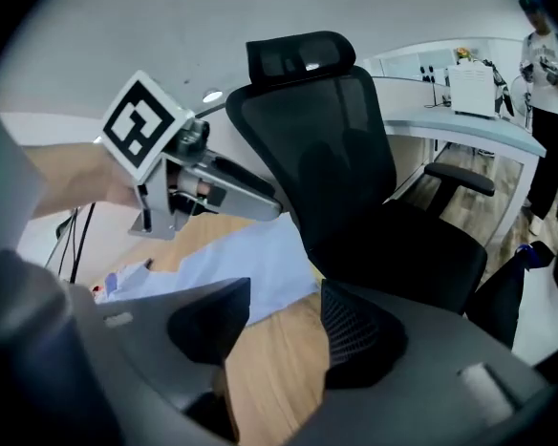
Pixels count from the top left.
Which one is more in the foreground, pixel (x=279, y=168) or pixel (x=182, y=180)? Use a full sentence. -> Measured from the camera, the closer of pixel (x=279, y=168) and pixel (x=182, y=180) is pixel (x=182, y=180).
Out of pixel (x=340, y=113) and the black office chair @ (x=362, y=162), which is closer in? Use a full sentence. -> Measured from the camera, the closer of pixel (x=340, y=113) and the black office chair @ (x=362, y=162) is pixel (x=340, y=113).
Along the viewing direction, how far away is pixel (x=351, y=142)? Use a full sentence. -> Relative to the camera, pixel (x=351, y=142) sits at a depth of 388 mm.
